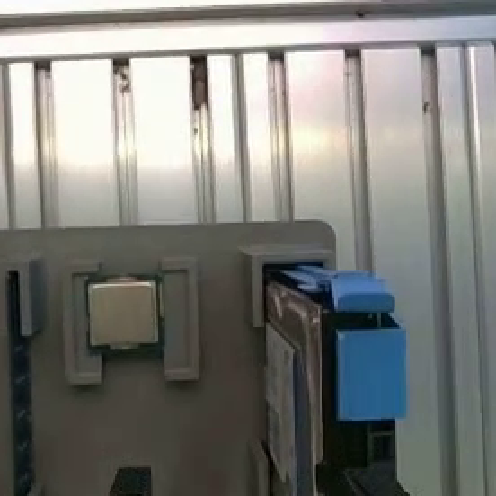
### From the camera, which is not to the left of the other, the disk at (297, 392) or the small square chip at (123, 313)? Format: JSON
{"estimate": "the disk"}

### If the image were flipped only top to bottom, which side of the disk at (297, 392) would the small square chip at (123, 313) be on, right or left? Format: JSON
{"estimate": "left"}

